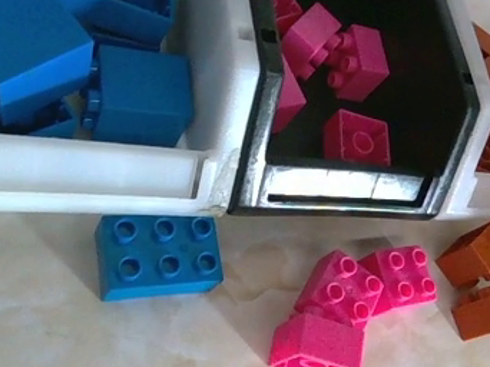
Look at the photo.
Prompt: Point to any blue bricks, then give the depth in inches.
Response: [19, 45], 8 inches

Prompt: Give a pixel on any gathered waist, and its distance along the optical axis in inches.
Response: no gathered waist in view

